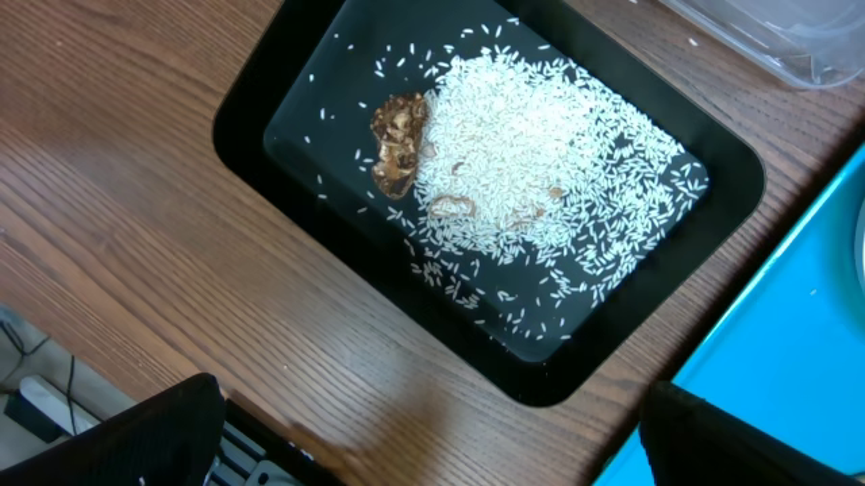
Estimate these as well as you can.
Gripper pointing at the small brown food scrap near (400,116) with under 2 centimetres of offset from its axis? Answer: No.
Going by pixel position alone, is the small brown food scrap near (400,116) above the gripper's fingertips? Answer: Yes.
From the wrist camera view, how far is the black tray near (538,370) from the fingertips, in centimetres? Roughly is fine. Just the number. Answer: 21
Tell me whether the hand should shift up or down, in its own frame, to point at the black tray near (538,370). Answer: down
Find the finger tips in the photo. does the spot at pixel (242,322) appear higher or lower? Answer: Higher.
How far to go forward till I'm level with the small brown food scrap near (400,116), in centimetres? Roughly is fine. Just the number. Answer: 19
